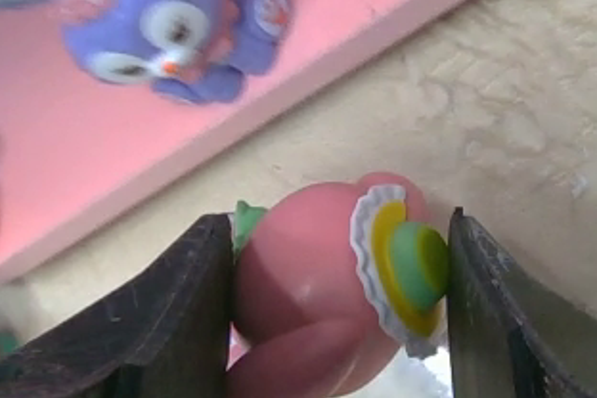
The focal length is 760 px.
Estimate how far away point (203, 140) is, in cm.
21.1
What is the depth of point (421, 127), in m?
0.205
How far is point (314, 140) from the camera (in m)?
0.221
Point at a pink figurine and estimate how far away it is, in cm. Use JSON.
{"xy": [343, 265], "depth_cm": 13.0}
